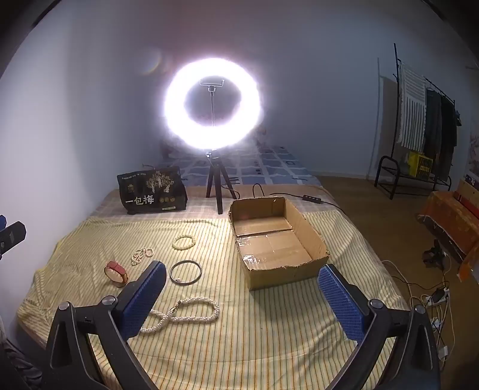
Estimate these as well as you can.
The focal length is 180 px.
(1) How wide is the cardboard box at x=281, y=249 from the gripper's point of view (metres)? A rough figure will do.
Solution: About 0.19 m.
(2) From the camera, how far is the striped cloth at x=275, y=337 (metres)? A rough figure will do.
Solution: Looks like 0.24 m.
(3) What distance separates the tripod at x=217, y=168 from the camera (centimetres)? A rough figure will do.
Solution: I'd estimate 58 cm.
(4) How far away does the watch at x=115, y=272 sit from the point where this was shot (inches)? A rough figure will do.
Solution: Roughly 12 in from the viewpoint.
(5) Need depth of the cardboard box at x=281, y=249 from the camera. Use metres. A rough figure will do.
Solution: About 0.42 m.
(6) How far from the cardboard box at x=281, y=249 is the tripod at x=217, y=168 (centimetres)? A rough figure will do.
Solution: roughly 32 cm
